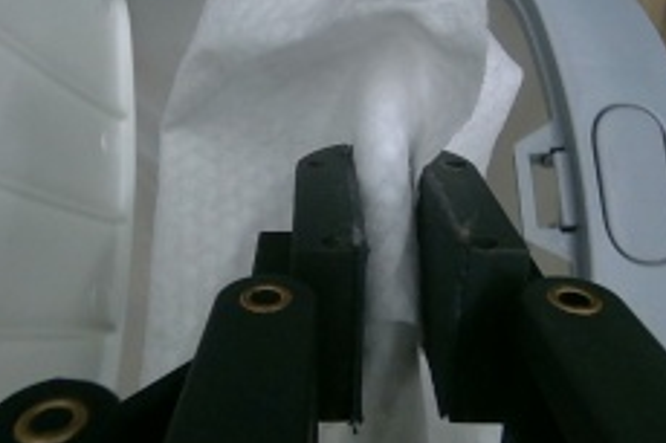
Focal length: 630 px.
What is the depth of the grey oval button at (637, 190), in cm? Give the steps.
Physical size ≈ 4.0 cm
Endpoints: (626, 109), (648, 260)
Size in pixels = √((648 − 626)² + (260 − 109)²) = 153 px
Distance from the camera = focal length × physical size / size in pixels = 630 × 4.0 / 153 = 16.5 cm
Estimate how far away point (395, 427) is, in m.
0.084
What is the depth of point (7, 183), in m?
0.143
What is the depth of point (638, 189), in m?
0.160
